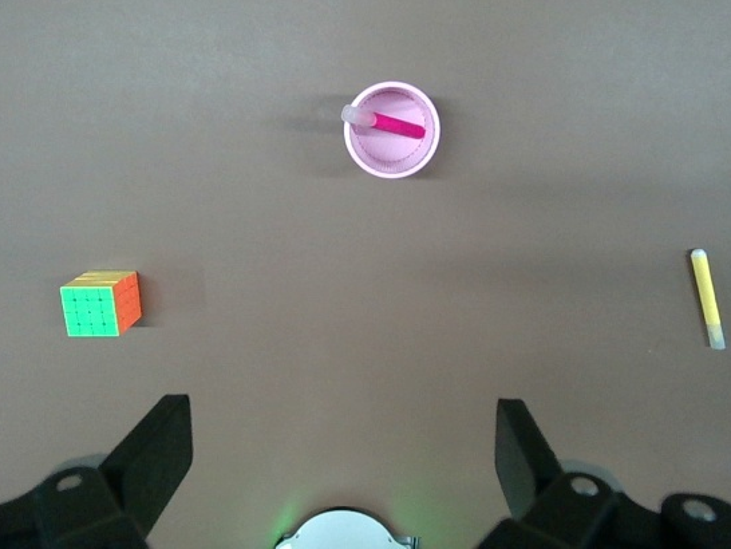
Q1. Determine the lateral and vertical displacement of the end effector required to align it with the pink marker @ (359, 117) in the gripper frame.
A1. Left 0.5 cm; up 14.1 cm

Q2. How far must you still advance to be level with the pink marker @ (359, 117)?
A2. 32.8 cm

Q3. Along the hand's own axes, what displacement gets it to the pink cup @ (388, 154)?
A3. Right 2.4 cm; up 11.3 cm; forward 43.2 cm

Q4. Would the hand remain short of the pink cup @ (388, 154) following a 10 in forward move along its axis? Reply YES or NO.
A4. YES

